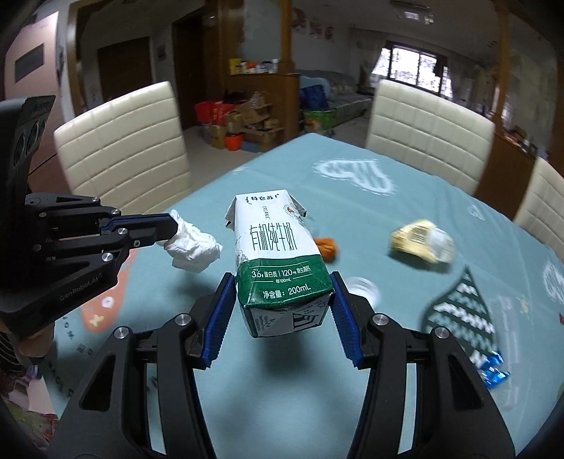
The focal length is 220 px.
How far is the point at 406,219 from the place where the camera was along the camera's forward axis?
311mm

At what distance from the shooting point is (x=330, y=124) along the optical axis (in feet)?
8.083

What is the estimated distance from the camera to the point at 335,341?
7.07 inches

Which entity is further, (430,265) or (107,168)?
(107,168)

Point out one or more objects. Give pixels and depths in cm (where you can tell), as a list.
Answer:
- white cap (361, 288): 21.6 cm
- teal table (405, 219)
- orange peel (326, 247): 24.5 cm
- yellow wrapper (420, 242): 23.2 cm
- blue wrapper (494, 367)

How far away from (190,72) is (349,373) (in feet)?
12.626

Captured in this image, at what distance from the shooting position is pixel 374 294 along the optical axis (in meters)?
0.206

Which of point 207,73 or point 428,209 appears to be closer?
point 428,209

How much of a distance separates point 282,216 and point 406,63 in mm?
6077

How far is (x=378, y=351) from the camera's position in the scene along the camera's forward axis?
6.3cm

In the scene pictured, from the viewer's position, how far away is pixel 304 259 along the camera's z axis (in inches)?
4.65

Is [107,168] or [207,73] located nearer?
[107,168]

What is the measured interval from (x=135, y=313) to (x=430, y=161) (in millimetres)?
765

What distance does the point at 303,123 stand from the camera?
2435mm

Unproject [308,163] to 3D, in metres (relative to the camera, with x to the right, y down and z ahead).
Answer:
(0.056, -0.132, 0.439)

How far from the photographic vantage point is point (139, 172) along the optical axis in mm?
542

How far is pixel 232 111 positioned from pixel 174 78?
1.716m

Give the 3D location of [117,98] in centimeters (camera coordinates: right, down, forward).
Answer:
(-47.2, -36.8, 40.9)
